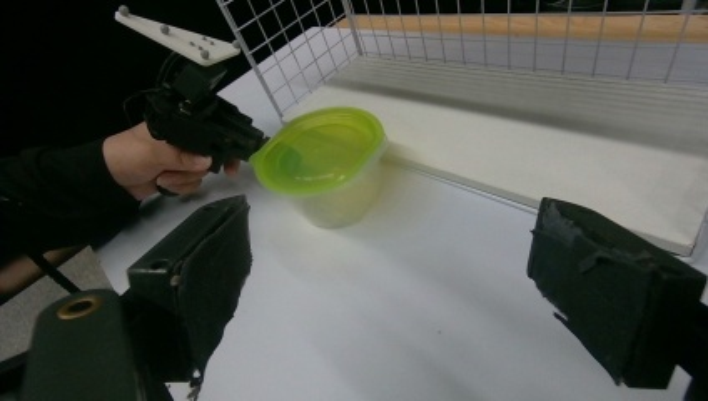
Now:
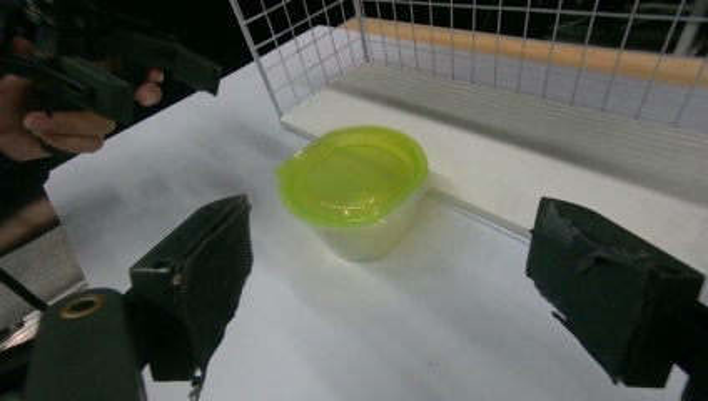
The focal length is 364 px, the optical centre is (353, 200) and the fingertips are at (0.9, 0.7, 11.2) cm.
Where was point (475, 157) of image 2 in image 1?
[468, 134]
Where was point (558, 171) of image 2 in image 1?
[549, 138]
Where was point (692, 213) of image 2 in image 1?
[687, 163]
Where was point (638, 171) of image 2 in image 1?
[631, 129]
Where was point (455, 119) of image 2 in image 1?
[447, 100]
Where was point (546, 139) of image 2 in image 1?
[537, 109]
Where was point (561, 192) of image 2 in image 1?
[553, 158]
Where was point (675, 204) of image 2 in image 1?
[670, 157]
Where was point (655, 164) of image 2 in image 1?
[647, 121]
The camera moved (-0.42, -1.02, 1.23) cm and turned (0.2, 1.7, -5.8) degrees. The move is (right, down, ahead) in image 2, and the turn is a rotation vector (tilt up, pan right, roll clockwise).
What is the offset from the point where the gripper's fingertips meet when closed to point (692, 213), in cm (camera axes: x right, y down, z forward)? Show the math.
Match in image 1: (687, 163)
Lens distortion: small
With the camera's turn undone = (687, 163) rotated by (-0.2, -1.7, 5.8) degrees = (669, 198)
Shift in x = 669 - 692 = -23 px
Pixels from centre = 669 - 353 = 316 px
Depth = (focal length * move right - pixels from centre * move ahead) / shift = (364 * (-0.42) - 316 * 1.23) / (-23) = (-152.88 - 388.68) / (-23) = -541.56 / (-23) = 23.5 cm
Right of the camera: about 22.1 cm
Down from the camera: about 0.8 cm
From the fingertips = (right, down, depth) - fingertips = (22.1, 0.8, 23.5) - (0.9, 0.7, 11.2) = (21.2, 0.1, 12.3) cm
Between the fingers? no
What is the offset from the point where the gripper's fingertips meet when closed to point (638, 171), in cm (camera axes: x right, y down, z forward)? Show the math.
Match in image 1: (631, 129)
Lens distortion: small
With the camera's turn undone = (631, 129) rotated by (-0.2, -1.7, 5.8) degrees = (620, 159)
Shift in x = 620 - 638 = -18 px
Pixels from centre = 620 - 353 = 267 px
Depth = (focal length * move right - pixels from centre * move ahead) / shift = (364 * (-0.42) - 267 * 1.23) / (-18) = (-152.88 - 328.41) / (-18) = -481.29 / (-18) = 26.7 cm
Right of the camera: about 21.2 cm
Down from the camera: about -2.1 cm
From the fingertips = (right, down, depth) - fingertips = (21.2, -2.1, 26.7) - (0.9, 0.7, 11.2) = (20.3, -2.8, 15.5) cm
Between the fingers? no
